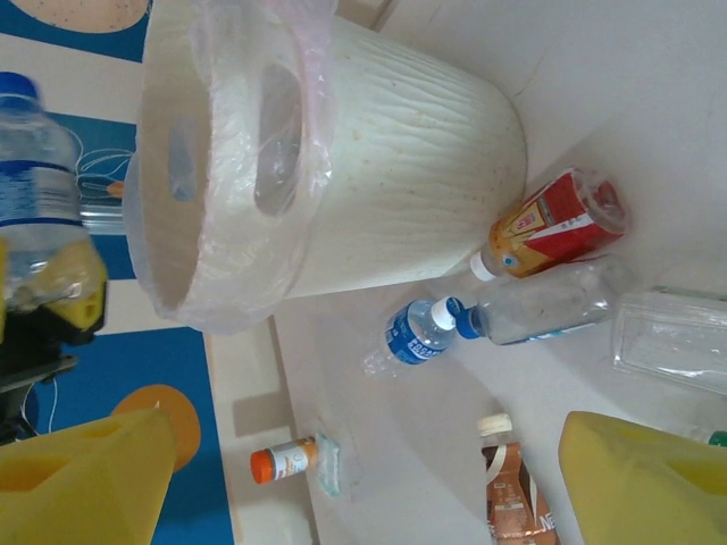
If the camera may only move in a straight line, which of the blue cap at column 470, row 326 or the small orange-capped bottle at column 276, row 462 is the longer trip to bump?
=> The small orange-capped bottle.
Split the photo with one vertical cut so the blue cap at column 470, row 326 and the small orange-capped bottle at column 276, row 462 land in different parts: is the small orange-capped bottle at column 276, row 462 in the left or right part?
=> Left.
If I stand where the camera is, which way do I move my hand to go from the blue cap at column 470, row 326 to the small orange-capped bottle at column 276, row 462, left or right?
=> Left.
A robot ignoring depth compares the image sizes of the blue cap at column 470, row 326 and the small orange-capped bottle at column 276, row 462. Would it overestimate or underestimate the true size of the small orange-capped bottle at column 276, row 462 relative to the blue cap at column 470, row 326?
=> Underestimate.
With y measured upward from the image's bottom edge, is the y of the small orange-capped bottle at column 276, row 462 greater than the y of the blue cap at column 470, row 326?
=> No.
